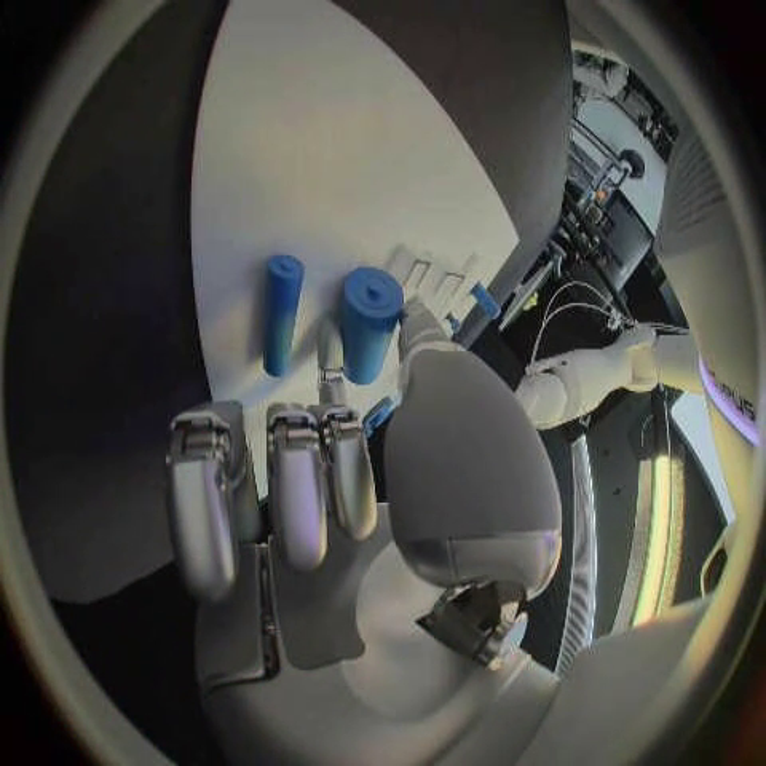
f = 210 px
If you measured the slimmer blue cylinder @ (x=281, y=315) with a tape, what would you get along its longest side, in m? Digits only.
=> 0.049
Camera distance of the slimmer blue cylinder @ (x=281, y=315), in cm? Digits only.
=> 7.9
